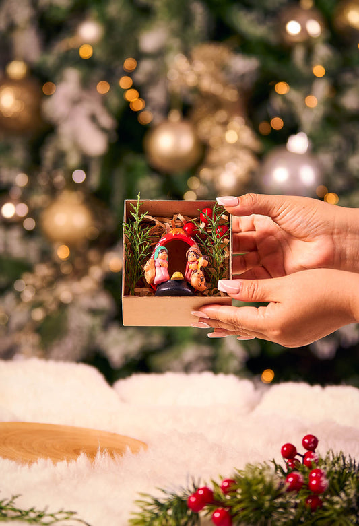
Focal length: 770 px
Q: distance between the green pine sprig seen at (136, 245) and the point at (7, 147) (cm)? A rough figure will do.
36cm

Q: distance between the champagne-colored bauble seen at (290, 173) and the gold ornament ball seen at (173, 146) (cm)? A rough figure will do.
15cm

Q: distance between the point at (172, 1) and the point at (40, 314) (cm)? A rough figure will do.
45cm

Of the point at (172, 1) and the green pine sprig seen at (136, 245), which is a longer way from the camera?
the point at (172, 1)

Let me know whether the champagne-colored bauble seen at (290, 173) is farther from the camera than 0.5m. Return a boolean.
true

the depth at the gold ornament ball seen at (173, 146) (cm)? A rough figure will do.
95cm

